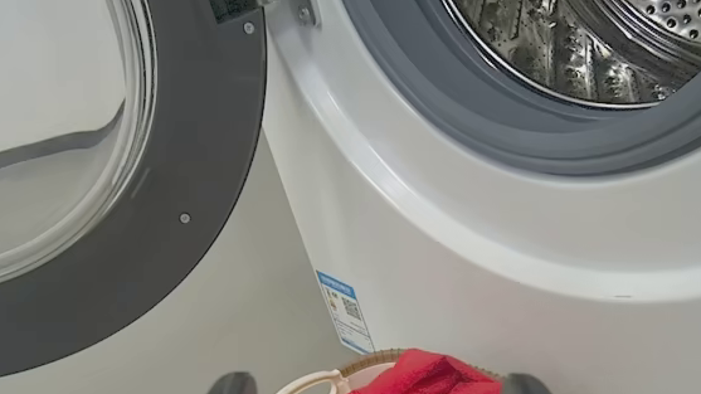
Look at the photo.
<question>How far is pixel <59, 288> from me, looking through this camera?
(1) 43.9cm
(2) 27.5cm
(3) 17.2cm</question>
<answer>(1)</answer>
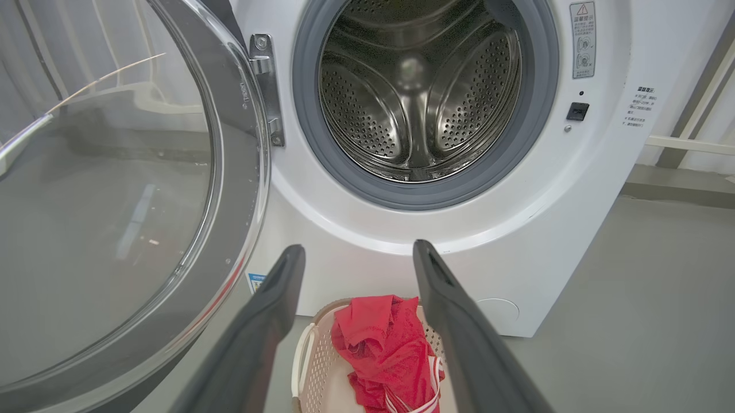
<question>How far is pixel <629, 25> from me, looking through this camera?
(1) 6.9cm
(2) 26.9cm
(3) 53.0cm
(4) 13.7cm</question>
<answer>(2)</answer>
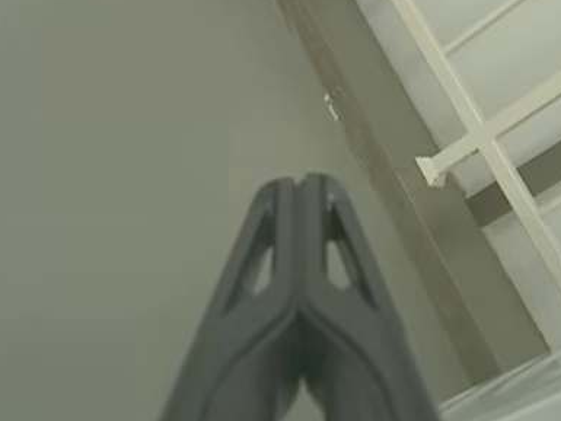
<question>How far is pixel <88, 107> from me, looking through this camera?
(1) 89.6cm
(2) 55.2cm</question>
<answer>(1)</answer>
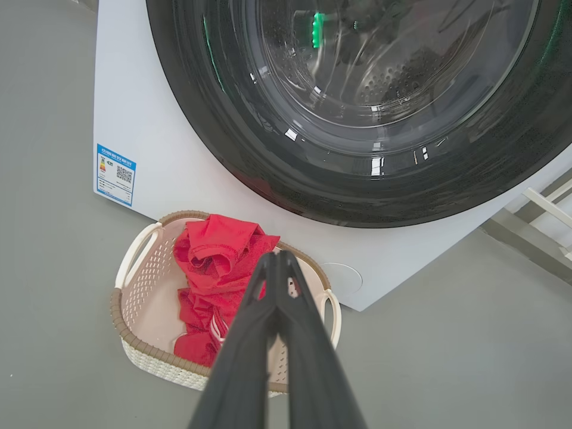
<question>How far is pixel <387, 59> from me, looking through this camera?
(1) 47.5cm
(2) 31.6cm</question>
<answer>(2)</answer>
